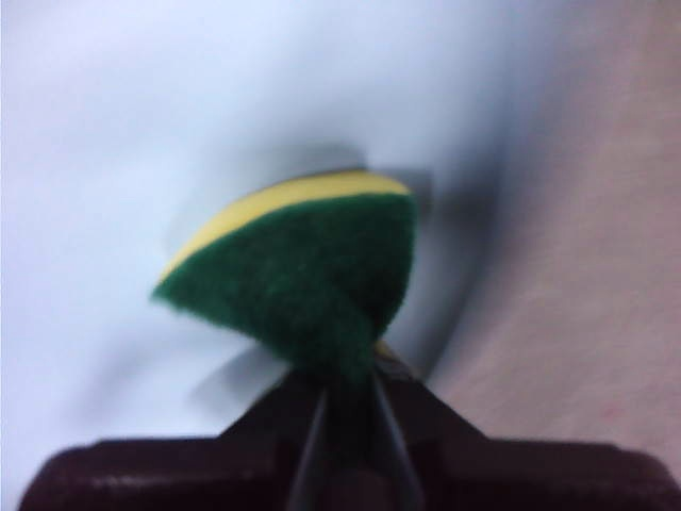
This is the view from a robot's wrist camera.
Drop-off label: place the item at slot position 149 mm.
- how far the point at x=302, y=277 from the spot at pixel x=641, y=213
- 27.3 centimetres
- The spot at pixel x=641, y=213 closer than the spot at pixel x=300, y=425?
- No
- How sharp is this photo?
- The photo is blurry overall, with the background and the gripper looking soft.
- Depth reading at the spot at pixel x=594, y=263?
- 31.5 centimetres
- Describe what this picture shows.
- A dark gripper is pinching a green and yellow sponge above a white surface, with a beige area to the right.
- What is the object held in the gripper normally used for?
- Scrubbing and cleaning dishes
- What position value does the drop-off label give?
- The label gives a position of 149 mm.
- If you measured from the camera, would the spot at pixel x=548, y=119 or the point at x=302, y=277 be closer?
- The point at x=302, y=277
